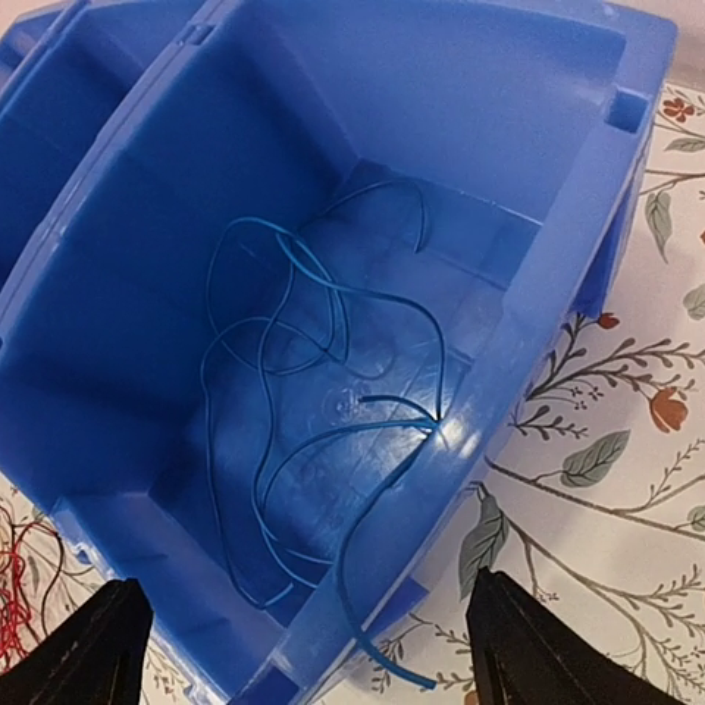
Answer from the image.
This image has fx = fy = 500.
1. Give the along-axis distance from the fingertip plane to the blue bin at column 278, row 109.
[a] 27.8cm [b] 15.1cm
[b]
2. Up or down from the gripper's aim in the wrist cam: how far to the blue bin at column 278, row 109?
[a] down: 9.5cm [b] up: 9.5cm
[b]
